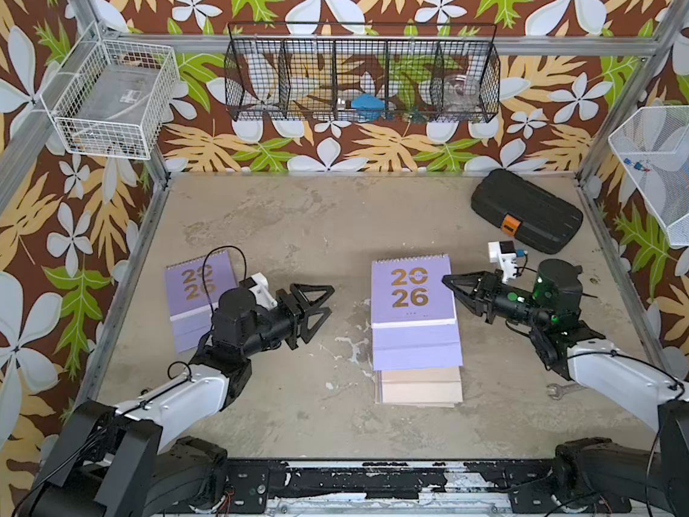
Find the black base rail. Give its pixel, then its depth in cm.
(529, 486), 75.6 cm
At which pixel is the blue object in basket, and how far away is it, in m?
(369, 108), 0.956 m
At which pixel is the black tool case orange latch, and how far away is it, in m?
(541, 220), 1.061 m
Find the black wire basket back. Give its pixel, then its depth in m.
(285, 72), 0.988 m
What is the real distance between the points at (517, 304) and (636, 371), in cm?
21.7
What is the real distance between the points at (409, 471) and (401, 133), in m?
0.78
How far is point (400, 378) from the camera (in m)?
0.84
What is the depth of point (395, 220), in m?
1.14
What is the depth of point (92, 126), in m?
0.77
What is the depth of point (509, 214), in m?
1.07
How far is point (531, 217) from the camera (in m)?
1.06
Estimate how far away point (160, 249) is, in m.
1.09
